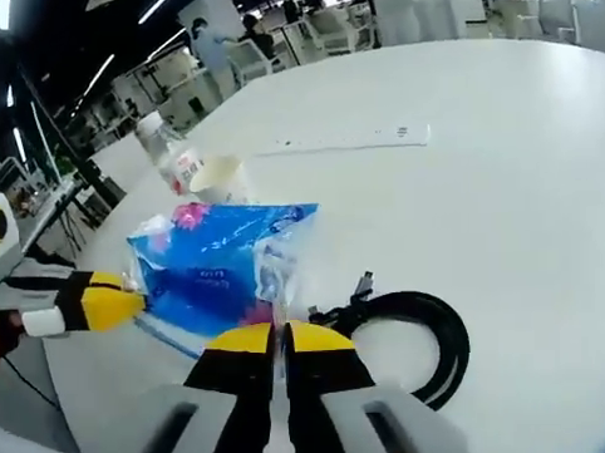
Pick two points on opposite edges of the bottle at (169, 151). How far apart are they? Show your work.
Actual span ≈ 5.3 cm
Edges: (153, 164), (186, 139)
Apparent span = sqrt((186 - 153)^2 + (164 - 139)^2) = 41 px
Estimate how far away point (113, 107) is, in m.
4.422
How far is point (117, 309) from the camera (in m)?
0.147
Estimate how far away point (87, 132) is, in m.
4.310
